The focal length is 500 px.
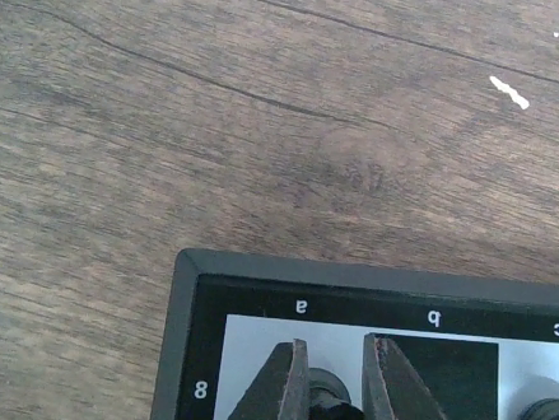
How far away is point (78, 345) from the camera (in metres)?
0.129

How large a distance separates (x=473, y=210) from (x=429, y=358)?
4.8 cm

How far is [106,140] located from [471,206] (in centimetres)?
10.4

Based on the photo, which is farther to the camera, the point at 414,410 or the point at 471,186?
the point at 471,186

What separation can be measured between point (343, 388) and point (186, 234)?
0.186ft

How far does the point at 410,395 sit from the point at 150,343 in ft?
0.261

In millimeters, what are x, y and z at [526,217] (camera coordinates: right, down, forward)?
(72, 2, 139)

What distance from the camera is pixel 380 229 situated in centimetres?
13.8

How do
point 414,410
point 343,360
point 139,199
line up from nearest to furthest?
point 414,410, point 343,360, point 139,199

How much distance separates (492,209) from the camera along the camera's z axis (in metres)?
0.140

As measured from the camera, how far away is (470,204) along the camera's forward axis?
140 mm

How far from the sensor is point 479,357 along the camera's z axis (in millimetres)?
114

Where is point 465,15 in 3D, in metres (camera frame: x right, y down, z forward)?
(0.060, -0.063, 0.154)

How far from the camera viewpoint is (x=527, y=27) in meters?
0.154

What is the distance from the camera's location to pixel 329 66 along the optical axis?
0.148 metres

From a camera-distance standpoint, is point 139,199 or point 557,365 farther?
point 139,199

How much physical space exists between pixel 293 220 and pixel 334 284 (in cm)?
2.7

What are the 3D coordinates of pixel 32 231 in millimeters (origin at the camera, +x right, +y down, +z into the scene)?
(-63, 5, 135)

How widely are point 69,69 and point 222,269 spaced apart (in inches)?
2.99

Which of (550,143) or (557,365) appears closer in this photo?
(557,365)

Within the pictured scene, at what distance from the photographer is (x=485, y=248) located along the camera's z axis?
0.450 feet

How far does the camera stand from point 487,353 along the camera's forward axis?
0.375ft

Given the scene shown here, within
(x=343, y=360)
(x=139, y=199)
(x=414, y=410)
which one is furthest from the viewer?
(x=139, y=199)
